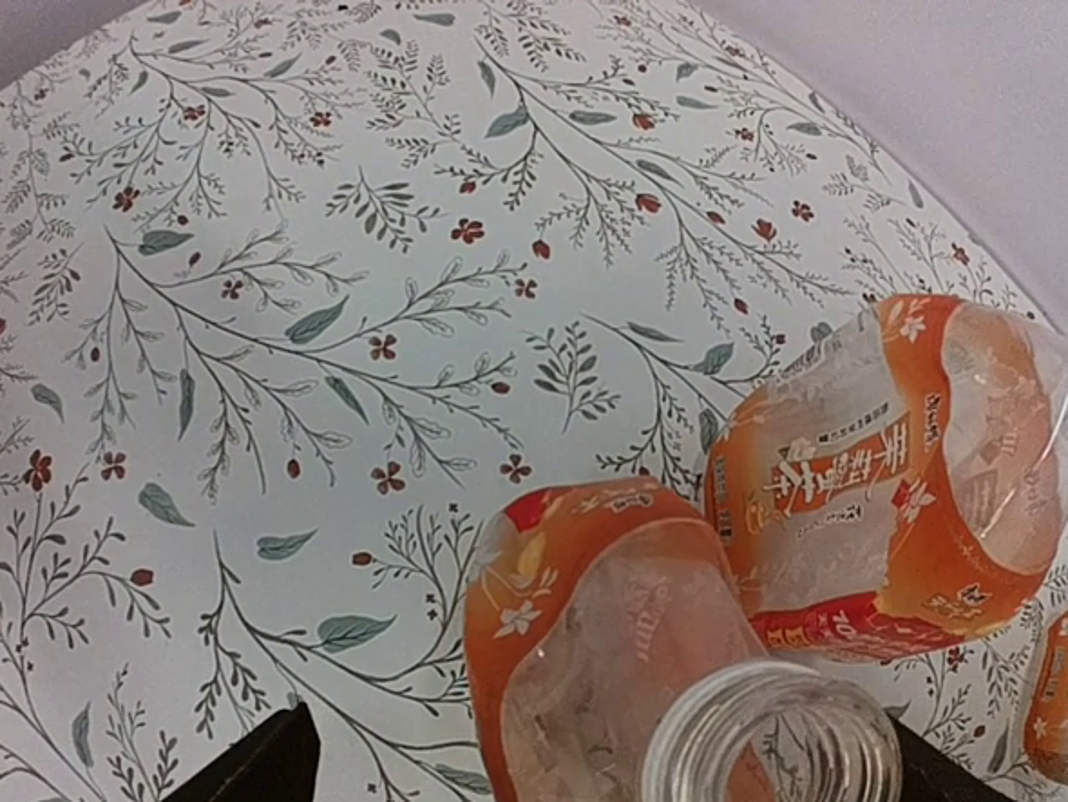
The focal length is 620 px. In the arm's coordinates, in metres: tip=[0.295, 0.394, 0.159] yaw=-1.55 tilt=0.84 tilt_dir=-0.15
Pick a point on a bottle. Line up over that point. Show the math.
Bottle: pixel (893, 487)
Going straight down, the gripper lands at: (504, 702)
Error right in the image ≈ 0.105 m
Error up in the image ≈ 0.058 m
Image right, in the arm's axes = (cos(yaw), sin(yaw)) = (cos(-1.55), sin(-1.55)) = (0.021, -1.000)
Image up, in the arm's axes = (-sin(yaw), cos(yaw)) = (1.000, 0.021)
Move = error right · image right + error up · image up = 0.105 · (0.021, -1.000) + 0.058 · (1.000, 0.021) = (0.060, -0.104) m
New position = tip + move = (0.295, 0.394) + (0.060, -0.104) = (0.355, 0.290) m
Length of the move = √(0.060² + (-0.104)²) = 0.120 m
Lined up before the move (within 0.02 m)? 0.120 ≥ 0.02, so no
